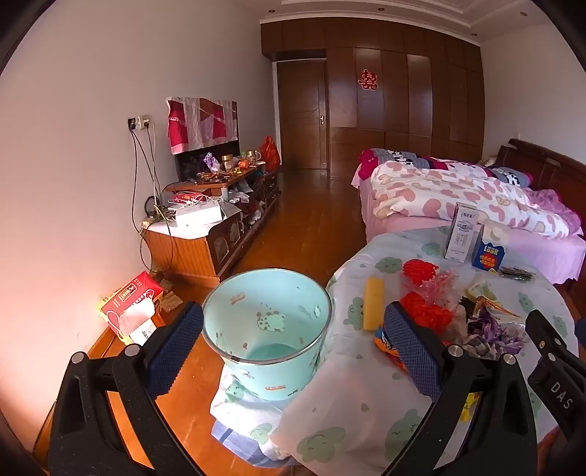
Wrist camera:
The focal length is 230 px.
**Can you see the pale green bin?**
yes

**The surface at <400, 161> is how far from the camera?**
about 5.4 feet

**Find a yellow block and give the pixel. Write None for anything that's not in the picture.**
<374, 304>

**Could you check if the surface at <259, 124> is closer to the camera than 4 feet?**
no

